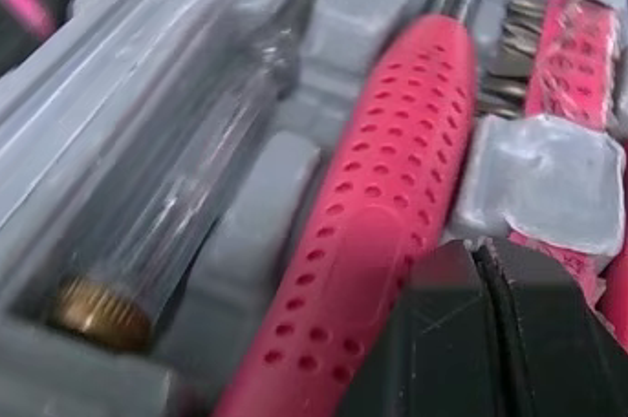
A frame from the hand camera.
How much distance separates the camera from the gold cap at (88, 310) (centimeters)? 9.1
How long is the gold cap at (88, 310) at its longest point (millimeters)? 13
